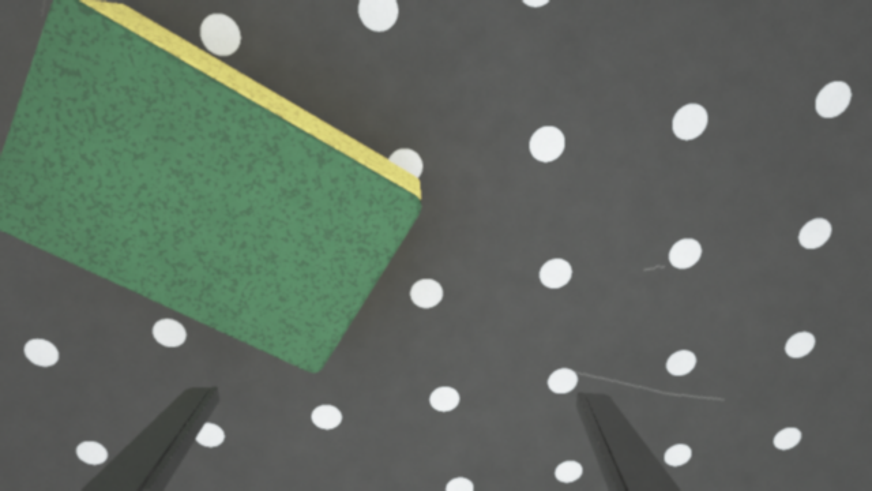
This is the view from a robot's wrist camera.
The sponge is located 8.0 cm from the end effector's fingertips.
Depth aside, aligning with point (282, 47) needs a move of 3.6 cm to the left and 9.2 cm up.
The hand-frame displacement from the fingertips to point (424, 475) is 0.6 cm to the right, 7.9 cm down and 5.2 cm forward.
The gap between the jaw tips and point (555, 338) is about 7.9 cm.
